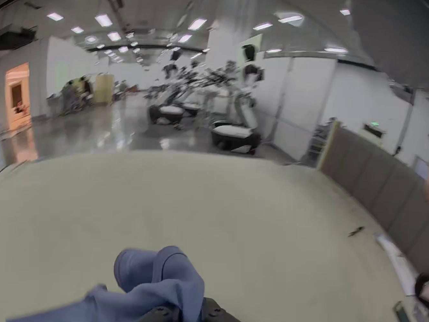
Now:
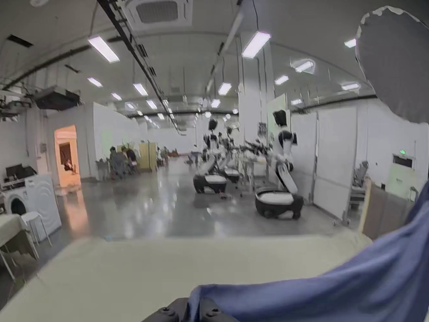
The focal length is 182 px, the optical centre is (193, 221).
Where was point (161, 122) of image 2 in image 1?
[123, 55]
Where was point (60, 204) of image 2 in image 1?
[7, 147]
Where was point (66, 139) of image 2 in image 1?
[18, 79]
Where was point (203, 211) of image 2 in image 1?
[155, 141]
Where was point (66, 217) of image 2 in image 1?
[14, 160]
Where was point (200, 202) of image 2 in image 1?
[153, 132]
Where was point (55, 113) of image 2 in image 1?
[8, 53]
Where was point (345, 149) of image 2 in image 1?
[314, 96]
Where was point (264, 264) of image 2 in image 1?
[202, 176]
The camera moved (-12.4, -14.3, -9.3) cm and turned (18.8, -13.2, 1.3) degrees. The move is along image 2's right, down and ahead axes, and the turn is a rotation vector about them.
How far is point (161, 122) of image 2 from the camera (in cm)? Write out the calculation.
Match in image 1: (123, 55)
Lens distortion: too large to triangulate
Depth ≈ 708.6 cm
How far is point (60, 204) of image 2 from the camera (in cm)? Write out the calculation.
Match in image 1: (7, 147)
Lens distortion: too large to triangulate
Depth ≈ 364.6 cm
